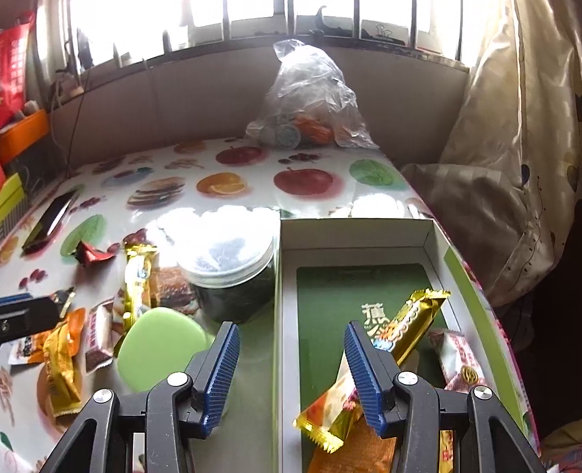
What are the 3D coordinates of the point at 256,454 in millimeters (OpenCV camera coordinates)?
(-21, 127, 116)

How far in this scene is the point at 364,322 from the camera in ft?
0.601

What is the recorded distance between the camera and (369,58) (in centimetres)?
47.0

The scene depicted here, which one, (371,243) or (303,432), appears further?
(371,243)

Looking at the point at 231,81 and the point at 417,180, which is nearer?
the point at 231,81

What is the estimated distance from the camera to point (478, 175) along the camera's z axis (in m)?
0.435

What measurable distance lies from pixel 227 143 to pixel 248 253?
16.07 inches

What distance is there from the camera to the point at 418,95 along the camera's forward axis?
513 millimetres

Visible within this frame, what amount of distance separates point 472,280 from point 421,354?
0.112 m

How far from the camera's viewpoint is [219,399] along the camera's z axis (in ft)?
0.248

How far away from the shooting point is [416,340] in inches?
5.74

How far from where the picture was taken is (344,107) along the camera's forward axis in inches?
14.54

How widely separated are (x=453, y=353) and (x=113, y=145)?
2.440 ft

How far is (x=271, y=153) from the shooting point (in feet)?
1.468

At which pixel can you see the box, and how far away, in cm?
(355, 233), 23.4 cm

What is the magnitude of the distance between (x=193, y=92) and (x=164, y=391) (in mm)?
598

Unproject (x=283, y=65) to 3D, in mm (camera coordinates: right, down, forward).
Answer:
(-12, -288, 375)

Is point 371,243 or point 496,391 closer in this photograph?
point 496,391
